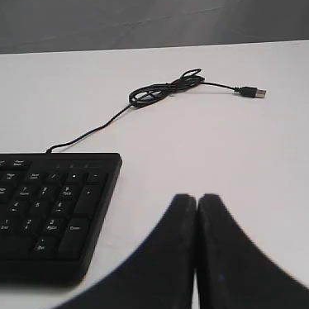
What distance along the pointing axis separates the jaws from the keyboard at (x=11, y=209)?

18.3 centimetres

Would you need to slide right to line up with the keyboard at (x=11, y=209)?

no

